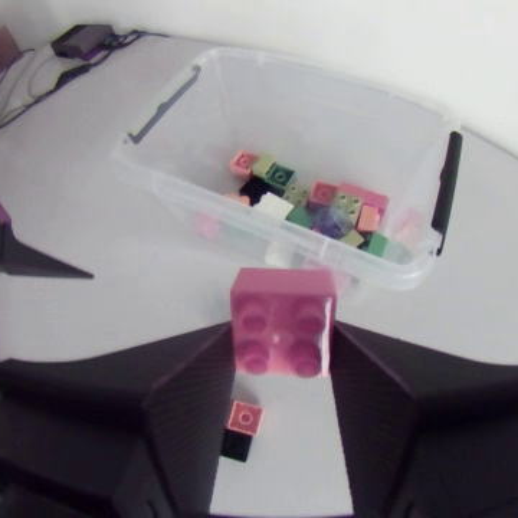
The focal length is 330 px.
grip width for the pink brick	3.0cm.
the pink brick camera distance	9.4cm.
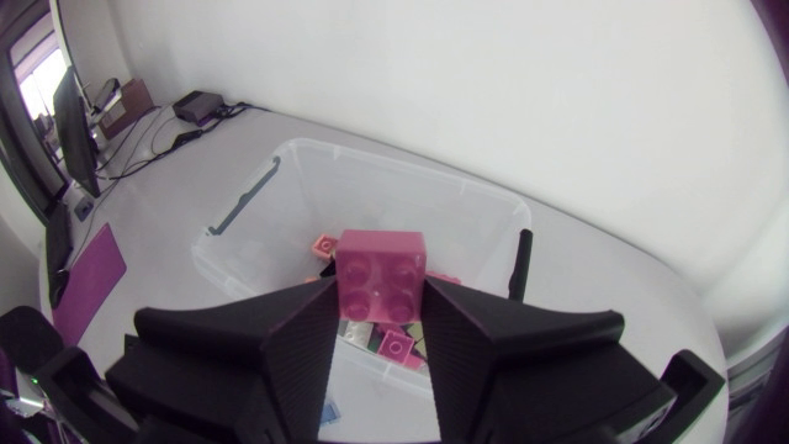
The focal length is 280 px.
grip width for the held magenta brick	3.1cm.
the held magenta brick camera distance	9.4cm.
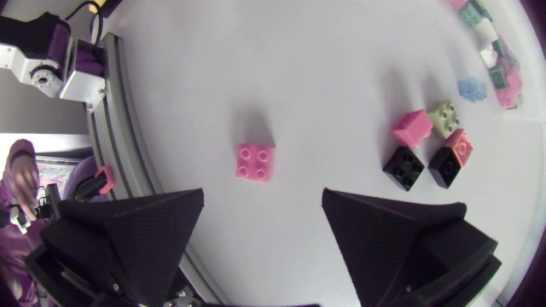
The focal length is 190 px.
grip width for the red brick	3.2cm.
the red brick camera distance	17.0cm.
